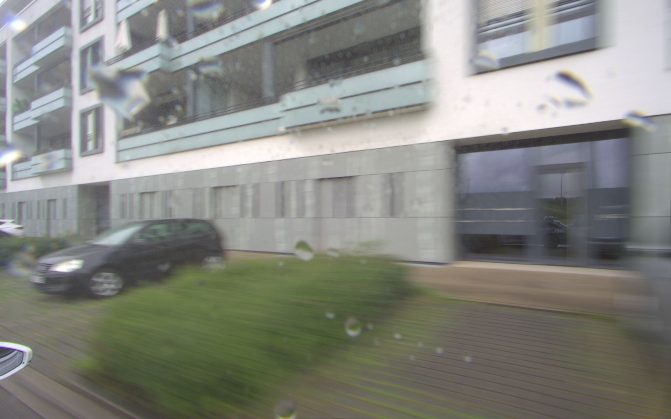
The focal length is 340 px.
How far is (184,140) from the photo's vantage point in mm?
15312

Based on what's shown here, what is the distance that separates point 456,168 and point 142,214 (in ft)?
49.4

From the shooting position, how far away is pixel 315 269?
4952 mm

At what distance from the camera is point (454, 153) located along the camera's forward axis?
31.8ft

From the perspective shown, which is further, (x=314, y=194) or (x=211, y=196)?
(x=211, y=196)

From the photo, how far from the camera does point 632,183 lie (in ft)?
26.4

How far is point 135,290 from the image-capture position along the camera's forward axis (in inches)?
297

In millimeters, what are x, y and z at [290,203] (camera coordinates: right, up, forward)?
(-1579, 408, 12017)

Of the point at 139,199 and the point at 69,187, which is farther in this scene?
the point at 69,187

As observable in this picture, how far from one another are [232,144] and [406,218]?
7688mm

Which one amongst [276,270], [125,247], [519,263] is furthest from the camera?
[519,263]

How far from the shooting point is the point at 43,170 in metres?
22.1

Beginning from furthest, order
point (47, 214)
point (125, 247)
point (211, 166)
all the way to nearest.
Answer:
point (47, 214) → point (211, 166) → point (125, 247)

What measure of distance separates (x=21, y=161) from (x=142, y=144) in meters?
17.6

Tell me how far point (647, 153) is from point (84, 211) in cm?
2577

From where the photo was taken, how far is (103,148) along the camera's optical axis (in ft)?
61.7

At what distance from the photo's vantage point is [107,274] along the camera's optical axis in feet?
21.6

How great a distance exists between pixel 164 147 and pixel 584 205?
16464 mm

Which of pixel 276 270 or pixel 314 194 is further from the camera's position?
pixel 314 194

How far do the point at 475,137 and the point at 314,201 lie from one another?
17.3 ft

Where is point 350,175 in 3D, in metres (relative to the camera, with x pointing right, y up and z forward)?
(0.47, 1.23, 10.75)

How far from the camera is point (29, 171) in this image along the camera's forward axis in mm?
25044

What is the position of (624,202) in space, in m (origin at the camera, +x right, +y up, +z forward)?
(6.79, 0.31, 8.06)
